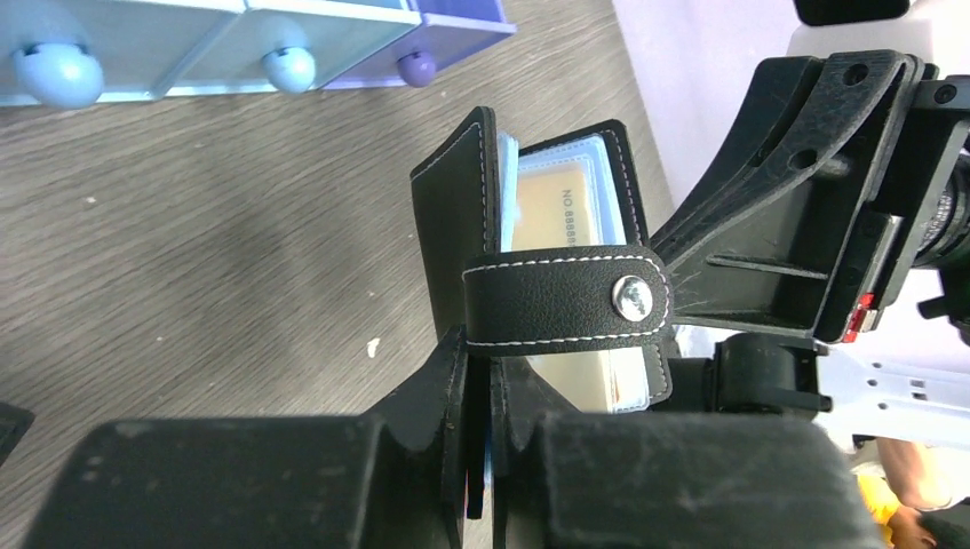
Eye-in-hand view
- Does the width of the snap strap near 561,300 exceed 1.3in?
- no
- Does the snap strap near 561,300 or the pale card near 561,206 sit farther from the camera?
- the pale card
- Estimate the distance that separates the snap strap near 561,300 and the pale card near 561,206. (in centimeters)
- 7.3cm
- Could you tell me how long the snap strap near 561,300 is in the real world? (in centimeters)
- 4.4cm
